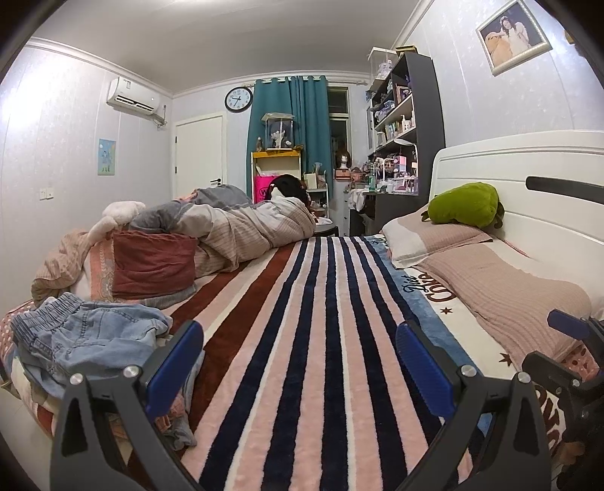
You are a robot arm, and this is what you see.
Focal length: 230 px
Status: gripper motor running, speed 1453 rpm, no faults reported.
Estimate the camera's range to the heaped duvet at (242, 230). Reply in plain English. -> The camera is separated from the heaped duvet at (242, 230) by 0.900 m.
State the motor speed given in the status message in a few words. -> 1453 rpm
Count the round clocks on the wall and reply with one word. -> One
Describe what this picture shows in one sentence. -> A bedroom with a large bed covered by a striped blanket, with bunched bedding and denim clothing on the left, pillows on the right, and a dark shelf full of items near the far wall.
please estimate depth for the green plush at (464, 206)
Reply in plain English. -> By my estimate, the green plush at (464, 206) is 0.785 m from the camera.
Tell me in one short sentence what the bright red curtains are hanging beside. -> The curtains are teal rather than red, and they hang beside a window.
